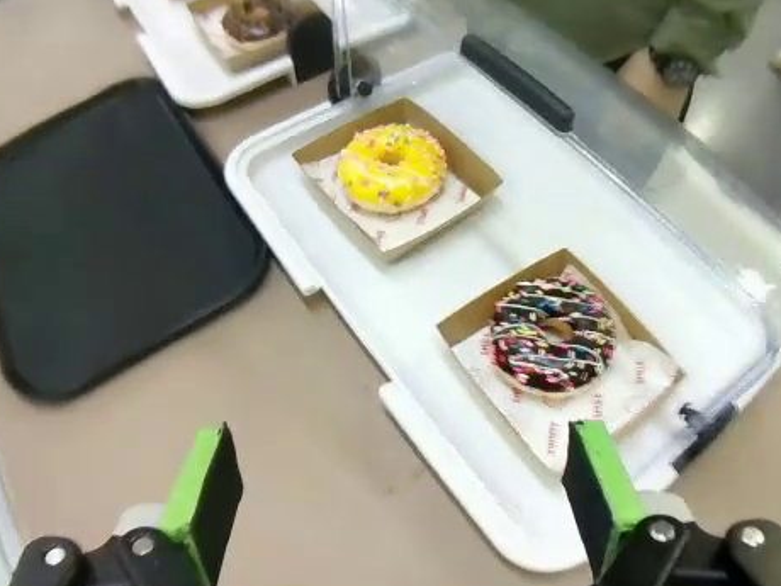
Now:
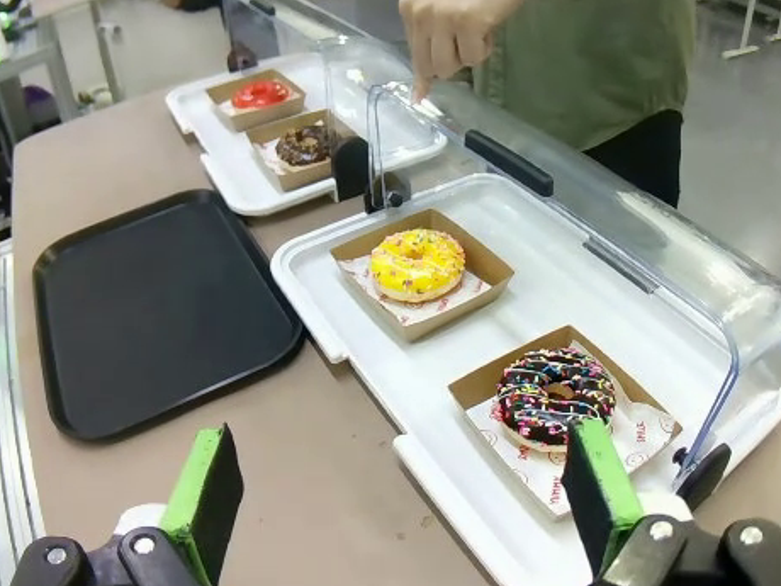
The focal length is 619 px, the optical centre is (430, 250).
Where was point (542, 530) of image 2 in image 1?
[538, 484]
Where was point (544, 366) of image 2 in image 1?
[540, 301]
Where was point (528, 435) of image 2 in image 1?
[525, 382]
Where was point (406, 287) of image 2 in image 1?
[382, 200]
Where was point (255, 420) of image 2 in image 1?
[225, 363]
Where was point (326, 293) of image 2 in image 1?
[291, 206]
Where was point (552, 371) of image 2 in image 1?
[550, 307]
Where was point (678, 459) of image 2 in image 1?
[683, 413]
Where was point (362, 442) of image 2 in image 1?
[344, 385]
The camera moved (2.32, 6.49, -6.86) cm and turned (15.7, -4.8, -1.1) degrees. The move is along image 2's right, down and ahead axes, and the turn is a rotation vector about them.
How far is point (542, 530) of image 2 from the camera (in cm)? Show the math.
Match in image 1: (538, 484)
Lens distortion: too large to triangulate
Depth by eye ≈ 39.1 cm
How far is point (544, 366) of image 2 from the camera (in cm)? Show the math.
Match in image 1: (540, 301)
Lens distortion: small
Corrected for the turn = (540, 301) rotated by (-15.7, 4.8, 1.1) degrees = (601, 486)
Shift in y = 486 − 366 = 120 px
Pixels from centre = 486 − 250 = 236 px
Depth = (focal length × move down − pixels from centre × move ahead) / shift = (619 × 6.49 − 236 × (-6.86)) / 120 = (4017.31 − (-1618.96)) / 120 = 5636.27 / 120 = 47.0 cm
